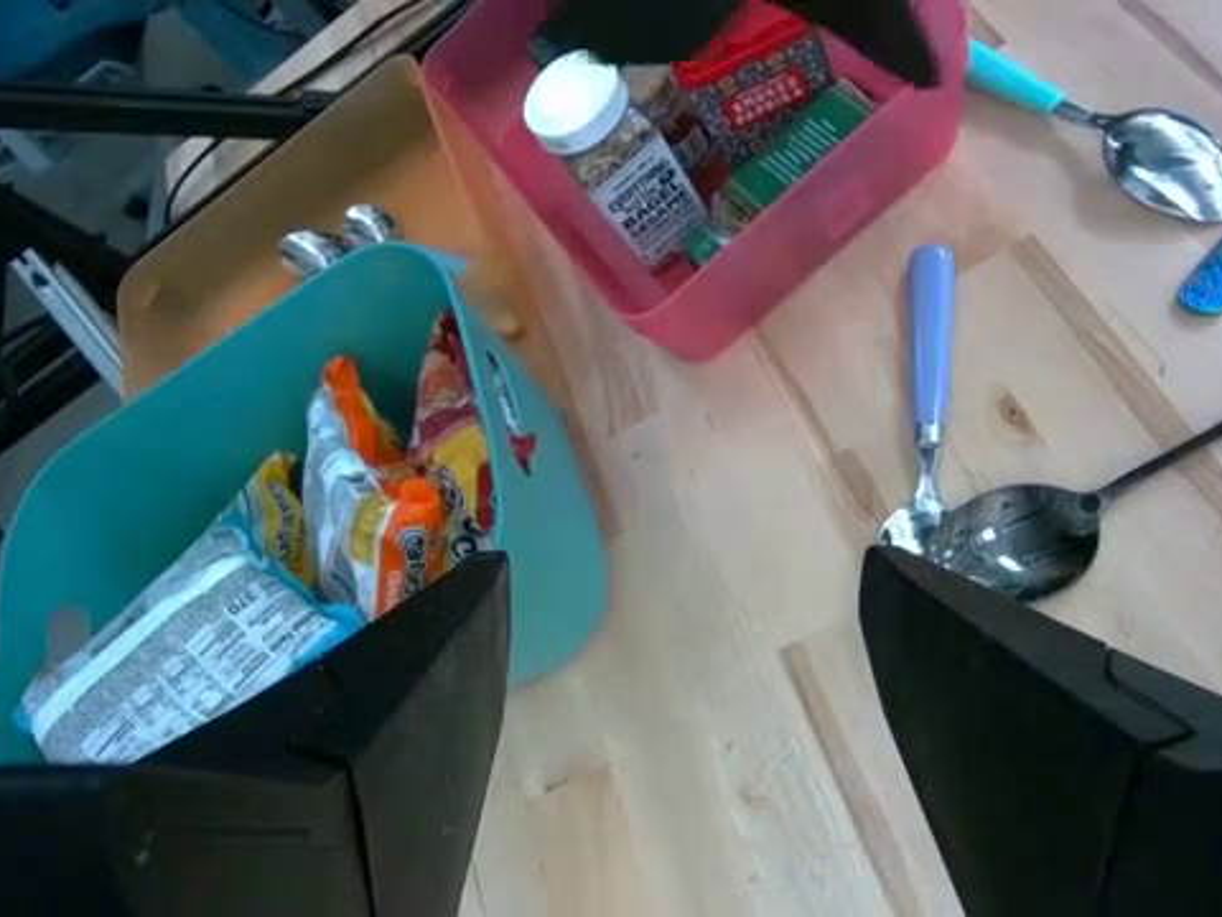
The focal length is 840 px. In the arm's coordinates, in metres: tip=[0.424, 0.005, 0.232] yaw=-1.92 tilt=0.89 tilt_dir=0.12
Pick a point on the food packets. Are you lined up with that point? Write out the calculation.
Food packets: at (362, 523)
Where the gripper would land, going straight down: (977, 735)
Error right in the picture ≈ -0.210 m
Error up in the picture ≈ 0.084 m
Picture right, in the arm's axes = (cos(yaw), sin(yaw)) = (cos(-1.92), sin(-1.92)) = (-0.342, -0.940)
Picture up, in the arm's axes = (-sin(yaw), cos(yaw)) = (0.940, -0.342)
Move = error right × picture right + error up × picture up = -0.210 × (-0.342, -0.940) + 0.084 × (0.940, -0.342) = (0.151, 0.169) m
Target = tip + move = (0.424, 0.005) + (0.151, 0.169) = (0.575, 0.174) m
Distance to move = √(0.151² + 0.169²) = 0.227 m
Lined up (within 0.02 m)? 0.227 ≥ 0.02, so no
